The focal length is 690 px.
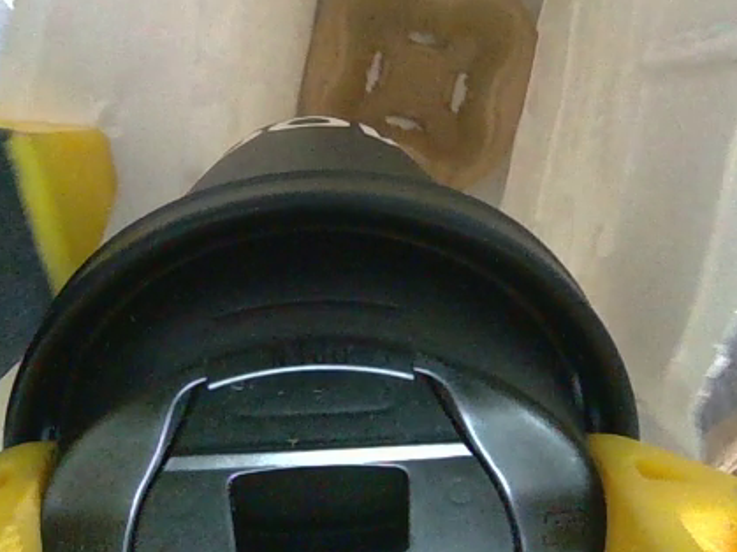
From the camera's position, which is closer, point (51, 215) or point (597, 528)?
point (597, 528)

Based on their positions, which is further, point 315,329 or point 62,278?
point 62,278

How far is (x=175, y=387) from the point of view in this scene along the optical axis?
0.07m

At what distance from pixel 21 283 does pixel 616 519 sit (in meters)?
0.10

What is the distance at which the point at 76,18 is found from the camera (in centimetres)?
14.1

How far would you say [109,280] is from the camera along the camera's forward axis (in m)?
0.08

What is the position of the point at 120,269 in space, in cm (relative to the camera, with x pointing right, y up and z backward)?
(-3.1, 0.1, -8.3)

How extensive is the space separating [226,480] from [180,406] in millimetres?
10

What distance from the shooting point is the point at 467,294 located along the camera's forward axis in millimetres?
86

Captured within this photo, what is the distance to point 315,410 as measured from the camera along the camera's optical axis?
0.08 metres

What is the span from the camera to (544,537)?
3.30 inches

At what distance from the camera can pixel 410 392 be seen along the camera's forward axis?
0.248ft

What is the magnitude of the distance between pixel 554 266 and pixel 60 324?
0.208ft

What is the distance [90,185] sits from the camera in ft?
0.43

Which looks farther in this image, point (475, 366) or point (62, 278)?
point (62, 278)

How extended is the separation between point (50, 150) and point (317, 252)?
0.06 metres

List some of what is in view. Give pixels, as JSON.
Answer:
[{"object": "brown cup tray", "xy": [424, 64]}]

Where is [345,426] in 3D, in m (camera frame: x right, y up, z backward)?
(-0.003, -0.016, -0.077)
